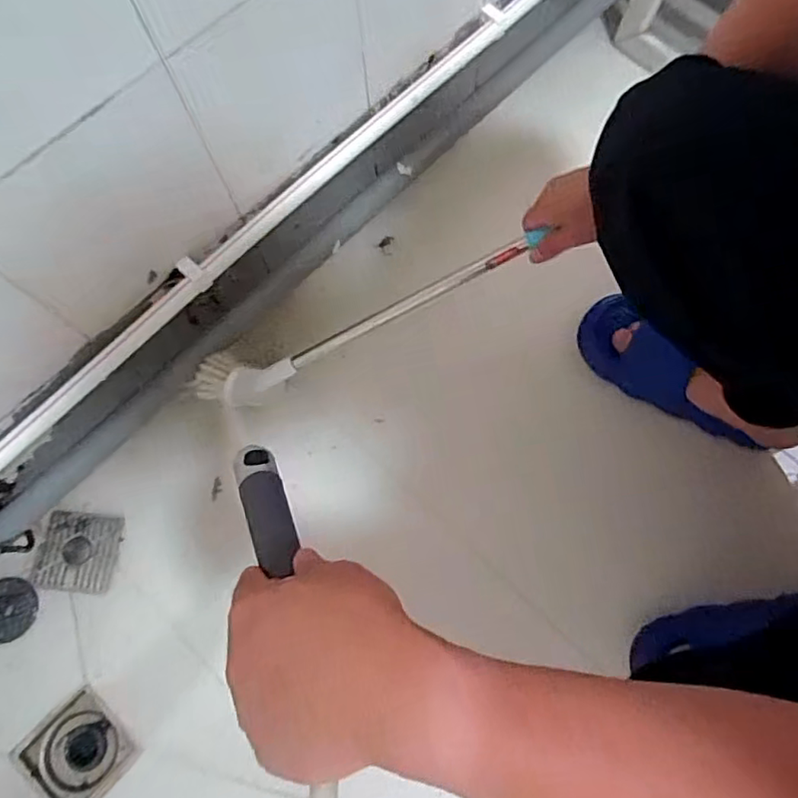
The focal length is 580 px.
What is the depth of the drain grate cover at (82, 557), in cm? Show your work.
Opposite edges: (35, 552), (119, 552)
Real size: about 10.1 cm
Size in pixels = 119 - 35 = 84 px
Depth = focal length * real size / size in pixels = 580 * 10.1 / 84 = 69.7 cm
